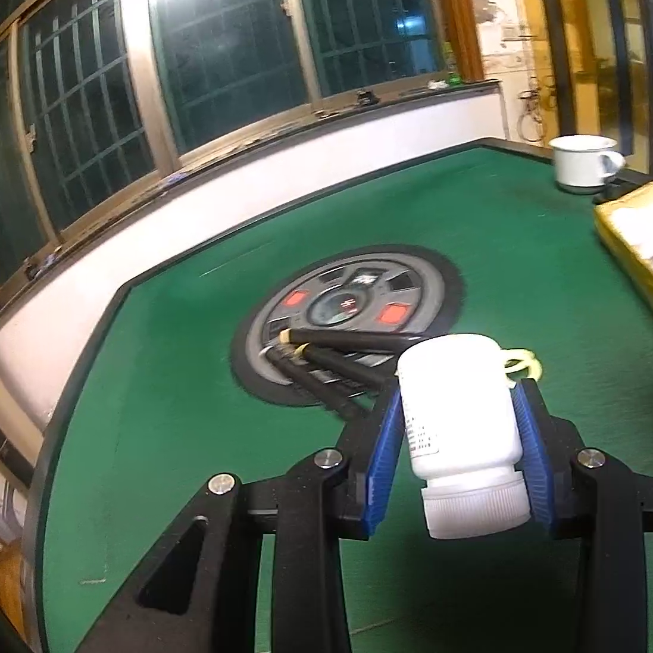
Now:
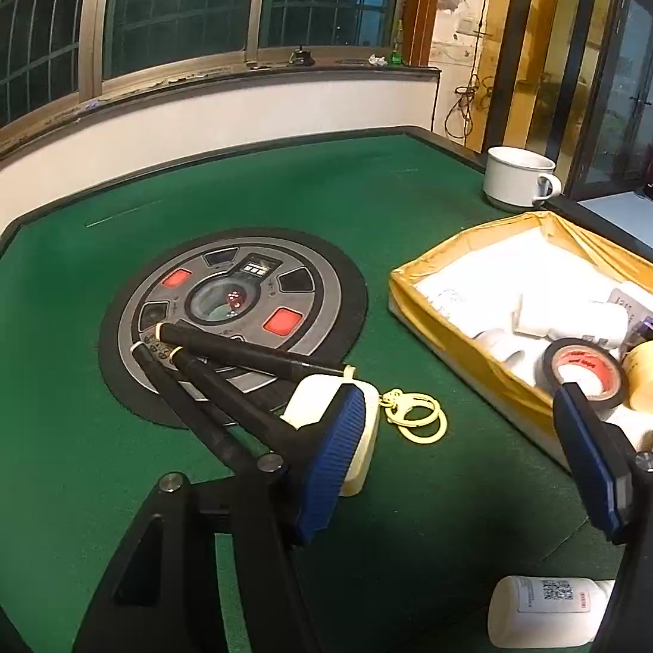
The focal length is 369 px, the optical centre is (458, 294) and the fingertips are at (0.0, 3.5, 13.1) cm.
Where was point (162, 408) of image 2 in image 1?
[294, 393]
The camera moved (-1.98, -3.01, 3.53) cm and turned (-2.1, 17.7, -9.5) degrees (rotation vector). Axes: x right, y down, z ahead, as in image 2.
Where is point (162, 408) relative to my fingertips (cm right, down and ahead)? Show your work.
Match in image 1: (294, 393)
Lens distortion: too large to triangulate
Estimated depth: about 15.8 cm
Right of the camera: about -17.5 cm
Down from the camera: about 6.8 cm
Offset = (right, down, depth) - fingertips = (-17.5, 6.8, 15.8) - (0.0, 3.5, 13.1) = (-17.5, 3.3, 2.7) cm
If I closed now, would that point be between the fingertips? no
